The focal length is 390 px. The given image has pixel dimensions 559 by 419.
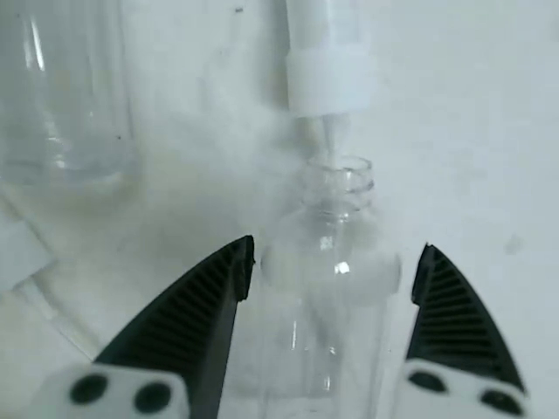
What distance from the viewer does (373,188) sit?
0.138 meters

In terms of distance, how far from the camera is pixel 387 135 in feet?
0.435

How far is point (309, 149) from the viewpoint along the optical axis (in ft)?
0.444

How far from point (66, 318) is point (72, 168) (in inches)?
2.37

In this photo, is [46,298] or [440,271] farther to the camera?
[46,298]

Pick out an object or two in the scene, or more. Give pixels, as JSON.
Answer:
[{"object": "uncapped bottle", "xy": [331, 289]}]

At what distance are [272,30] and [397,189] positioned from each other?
0.067 meters

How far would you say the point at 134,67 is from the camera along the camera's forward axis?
12.6cm

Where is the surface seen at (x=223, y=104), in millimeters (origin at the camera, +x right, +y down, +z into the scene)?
(-22, -35, 130)

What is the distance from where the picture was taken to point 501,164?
0.446 ft

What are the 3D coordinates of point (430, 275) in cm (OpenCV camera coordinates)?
(3.9, 1.8, 10.8)

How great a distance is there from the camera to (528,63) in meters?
0.126

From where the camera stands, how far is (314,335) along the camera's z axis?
159 millimetres

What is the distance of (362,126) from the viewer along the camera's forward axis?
5.18 inches

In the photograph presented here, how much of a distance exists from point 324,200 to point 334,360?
7.0 cm

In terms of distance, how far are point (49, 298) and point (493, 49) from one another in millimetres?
179
